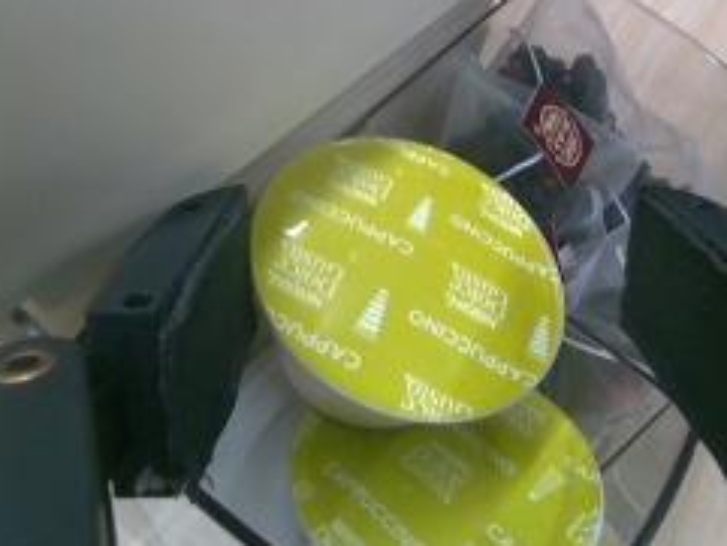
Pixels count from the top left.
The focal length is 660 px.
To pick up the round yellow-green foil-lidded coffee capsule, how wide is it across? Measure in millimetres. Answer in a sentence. My estimate is 43 mm.
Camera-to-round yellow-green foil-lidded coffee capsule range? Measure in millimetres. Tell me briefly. Roughly 87 mm from the viewpoint.
